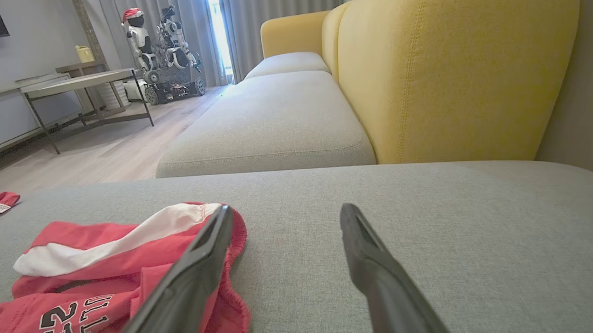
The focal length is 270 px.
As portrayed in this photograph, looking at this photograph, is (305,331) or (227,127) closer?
(305,331)

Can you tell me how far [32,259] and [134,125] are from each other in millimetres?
2468

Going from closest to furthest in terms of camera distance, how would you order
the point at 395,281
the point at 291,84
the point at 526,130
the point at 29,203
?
the point at 395,281
the point at 29,203
the point at 526,130
the point at 291,84

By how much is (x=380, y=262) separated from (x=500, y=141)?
61.2cm

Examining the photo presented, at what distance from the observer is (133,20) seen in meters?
3.218

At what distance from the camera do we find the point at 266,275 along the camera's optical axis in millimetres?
246

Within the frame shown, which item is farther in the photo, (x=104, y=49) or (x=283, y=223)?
(x=104, y=49)

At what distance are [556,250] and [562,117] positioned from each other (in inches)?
16.16

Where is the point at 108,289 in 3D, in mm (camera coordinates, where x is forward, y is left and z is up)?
(213, 164, -107)

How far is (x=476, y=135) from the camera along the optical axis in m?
0.547

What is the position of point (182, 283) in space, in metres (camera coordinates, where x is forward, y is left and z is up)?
(0.069, 0.031, -0.032)

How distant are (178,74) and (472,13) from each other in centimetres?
339.1

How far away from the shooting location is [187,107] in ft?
9.130

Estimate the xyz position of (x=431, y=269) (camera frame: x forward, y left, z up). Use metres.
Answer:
(0.239, -0.122, -0.093)

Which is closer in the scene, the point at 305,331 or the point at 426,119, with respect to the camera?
the point at 305,331

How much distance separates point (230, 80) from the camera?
12.420 feet

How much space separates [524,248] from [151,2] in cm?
430.8

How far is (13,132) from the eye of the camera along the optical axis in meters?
1.867

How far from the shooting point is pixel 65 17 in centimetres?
278.5

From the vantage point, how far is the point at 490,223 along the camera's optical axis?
291 mm

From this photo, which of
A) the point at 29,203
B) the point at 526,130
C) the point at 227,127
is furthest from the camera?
the point at 227,127

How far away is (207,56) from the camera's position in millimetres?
3641

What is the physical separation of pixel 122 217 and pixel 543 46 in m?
0.727
